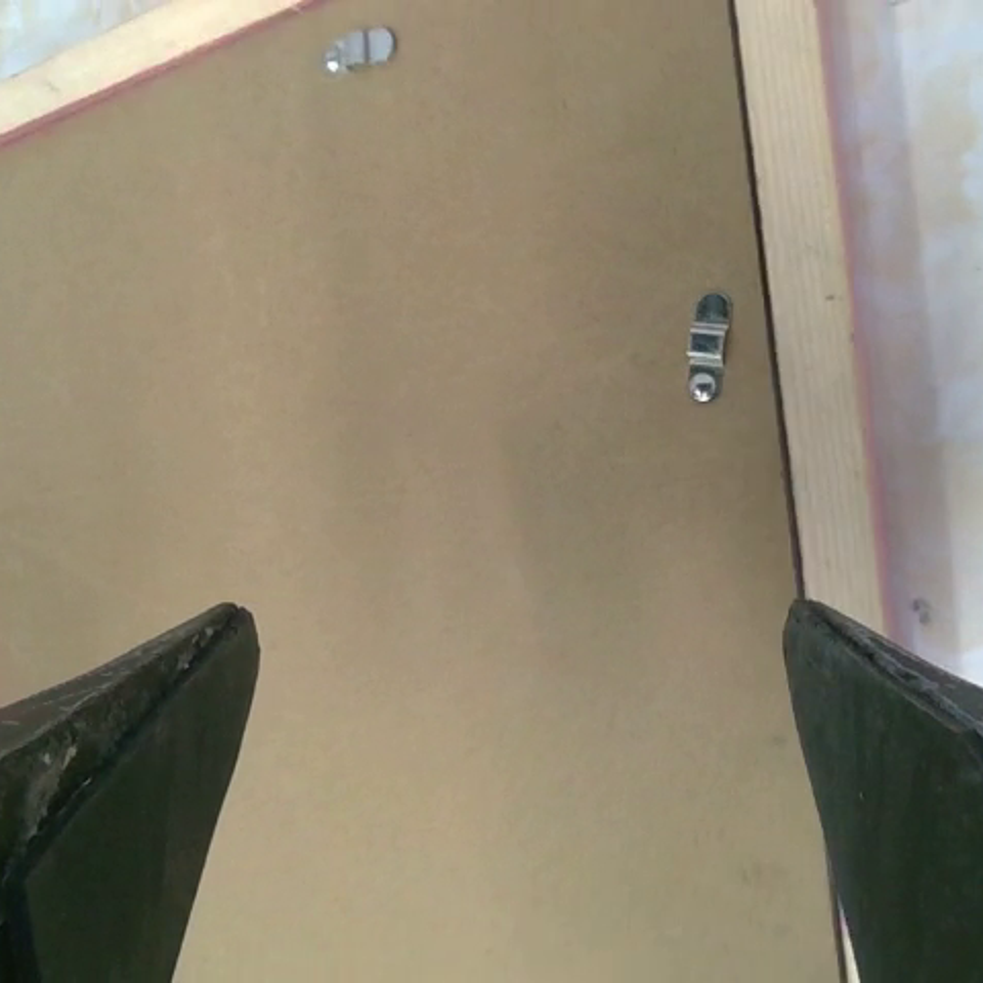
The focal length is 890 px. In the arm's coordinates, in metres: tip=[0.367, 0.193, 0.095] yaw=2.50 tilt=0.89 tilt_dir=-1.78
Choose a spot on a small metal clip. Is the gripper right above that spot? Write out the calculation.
Small metal clip: pixel (707, 336)
Spot straight below the gripper: (667, 559)
Error right in the image ≈ 0.011 m
Error up in the image ≈ 0.053 m
Image right, in the arm's axes = (cos(yaw), sin(yaw)) = (cos(2.50), sin(2.50)) = (-0.801, 0.598)
Image up, in the arm's axes = (-sin(yaw), cos(yaw)) = (-0.598, -0.801)
Move = error right * image right + error up * image up = 0.011 * (-0.801, 0.598) + 0.053 * (-0.598, -0.801) = (-0.041, -0.036) m
Target = tip + move = (0.367, 0.193) + (-0.041, -0.036) = (0.326, 0.157) m
Distance to move = sqrt((-0.041)^2 + (-0.036)^2) = 0.055 m
Lined up (within 0.02 m)? 0.055 >= 0.02, so no
